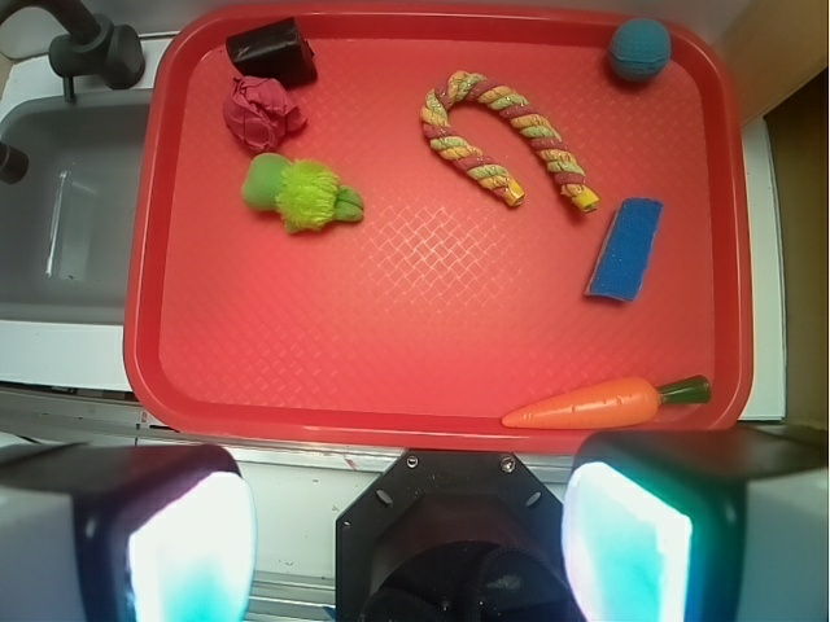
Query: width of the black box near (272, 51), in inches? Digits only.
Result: 1.4
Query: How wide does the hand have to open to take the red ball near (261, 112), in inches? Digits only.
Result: 1.8
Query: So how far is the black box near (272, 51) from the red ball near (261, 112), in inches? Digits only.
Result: 1.6
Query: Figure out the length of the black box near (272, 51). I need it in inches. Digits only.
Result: 1.9
